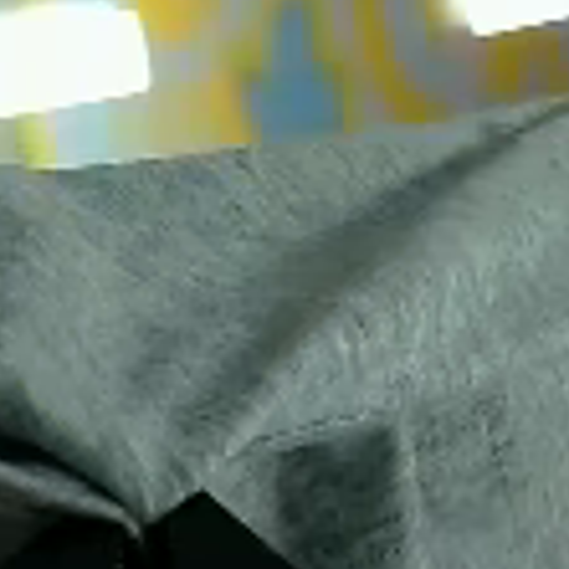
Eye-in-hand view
point <212, 120> camera depth (centimeters): 27
point <181, 120> depth (centimeters): 27
point <253, 125> z-depth (centimeters): 28
real distance point <228, 38> to point <253, 125> (centimeters): 2
point <228, 38> depth (from camera) (centimeters): 27
point <166, 151> z distance from camera (centimeters): 26
point <105, 2> depth estimate (centimeters): 26
depth of point <171, 151> (centimeters): 26
